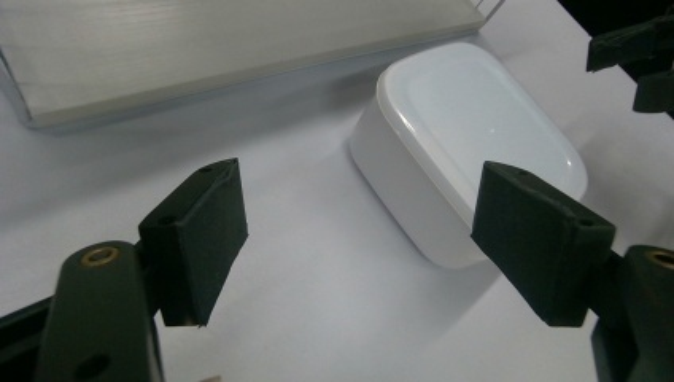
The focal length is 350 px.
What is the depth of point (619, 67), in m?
0.487
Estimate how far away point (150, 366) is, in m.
0.048
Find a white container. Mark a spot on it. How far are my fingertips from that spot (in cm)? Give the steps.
Where the fingertips would meet: at (352, 176), depth ≈ 10.8 cm
White container: at (452, 116), depth ≈ 19.2 cm
Forward = object depth - fingertip depth = 19.2 - 10.8 = 8.4 cm
Right of the fingertips ≈ 5.9 cm
Down from the fingertips ≈ -3.7 cm
Straight-line distance = sqrt(forward^2 + right^2 + down^2) = sqrt(8.4^2 + 5.9^2 + (-3.7)^2) = 10.9 cm
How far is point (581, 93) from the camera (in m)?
0.404
